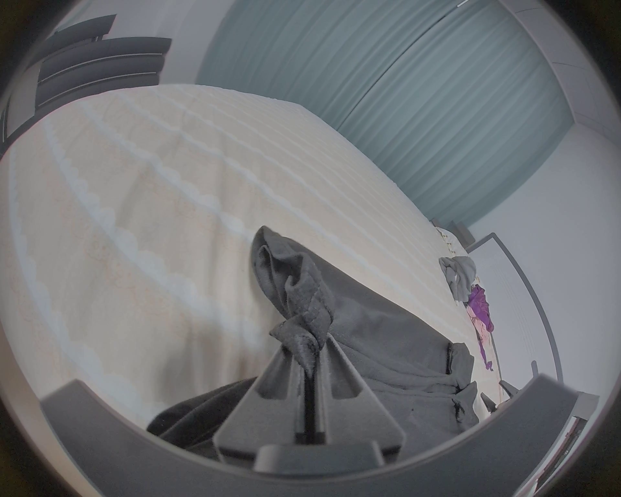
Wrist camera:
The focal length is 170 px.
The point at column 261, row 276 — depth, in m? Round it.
0.13 metres
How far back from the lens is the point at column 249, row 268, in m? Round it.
0.13 metres
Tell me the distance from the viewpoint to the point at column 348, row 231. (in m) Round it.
0.26 metres
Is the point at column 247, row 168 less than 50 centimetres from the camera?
yes
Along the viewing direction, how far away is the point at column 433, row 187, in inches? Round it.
52 inches
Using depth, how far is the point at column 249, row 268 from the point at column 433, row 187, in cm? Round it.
181 centimetres
